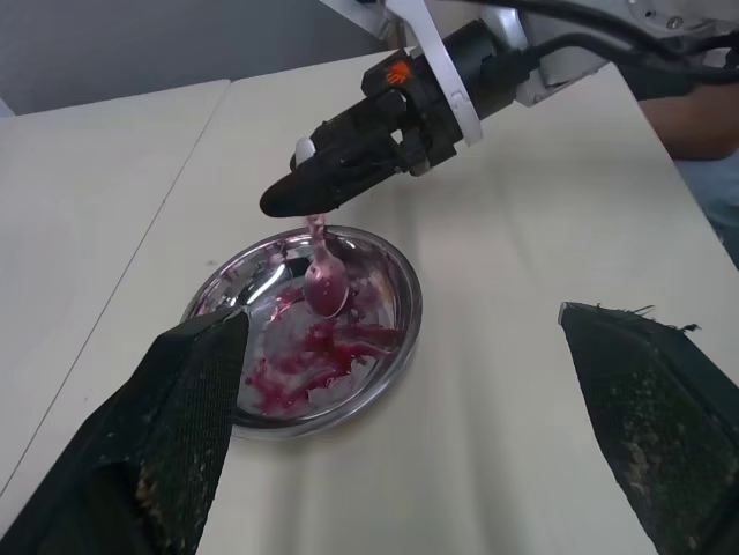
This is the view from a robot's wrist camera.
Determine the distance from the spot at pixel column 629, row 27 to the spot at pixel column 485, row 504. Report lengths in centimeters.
20.9
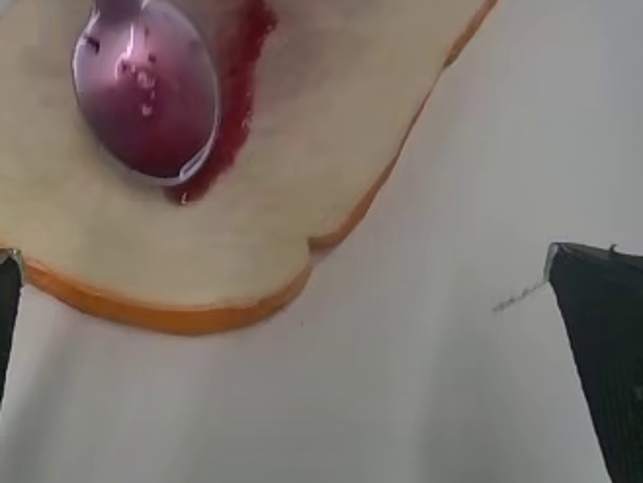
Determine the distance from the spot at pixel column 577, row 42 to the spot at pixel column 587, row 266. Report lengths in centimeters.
12.0
